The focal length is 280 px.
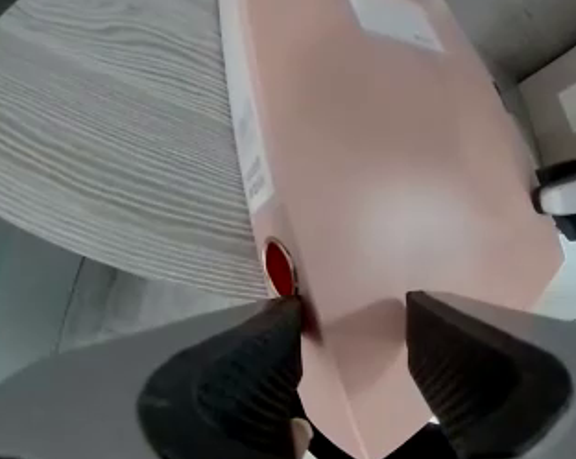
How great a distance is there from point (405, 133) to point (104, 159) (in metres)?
0.15

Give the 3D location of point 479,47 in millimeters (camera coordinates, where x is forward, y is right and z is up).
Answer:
(346, 334, 316)

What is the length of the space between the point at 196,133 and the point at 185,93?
2.8 centimetres

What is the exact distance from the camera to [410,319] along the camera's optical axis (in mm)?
99

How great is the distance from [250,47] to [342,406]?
0.487ft

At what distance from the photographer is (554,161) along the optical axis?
0.30 meters

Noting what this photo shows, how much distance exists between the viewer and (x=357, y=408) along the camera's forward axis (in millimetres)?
99

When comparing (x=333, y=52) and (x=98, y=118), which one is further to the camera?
(x=98, y=118)

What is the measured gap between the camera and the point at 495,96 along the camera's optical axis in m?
0.15

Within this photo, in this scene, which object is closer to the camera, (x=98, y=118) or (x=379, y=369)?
(x=379, y=369)

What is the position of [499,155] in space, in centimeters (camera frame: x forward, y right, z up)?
(13.2, 12.6, 3.9)

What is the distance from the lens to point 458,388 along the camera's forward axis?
0.225ft

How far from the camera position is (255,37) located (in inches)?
4.04

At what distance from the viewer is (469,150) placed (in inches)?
4.91

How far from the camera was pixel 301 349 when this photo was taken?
0.11 m

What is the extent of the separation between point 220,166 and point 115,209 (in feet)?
0.19

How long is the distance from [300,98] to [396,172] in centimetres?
5.2

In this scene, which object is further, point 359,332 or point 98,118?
point 98,118

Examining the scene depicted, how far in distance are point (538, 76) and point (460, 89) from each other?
0.45m

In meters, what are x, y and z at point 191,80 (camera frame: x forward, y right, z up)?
(0.152, -0.062, 0.087)

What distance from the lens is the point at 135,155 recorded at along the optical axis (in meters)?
0.14
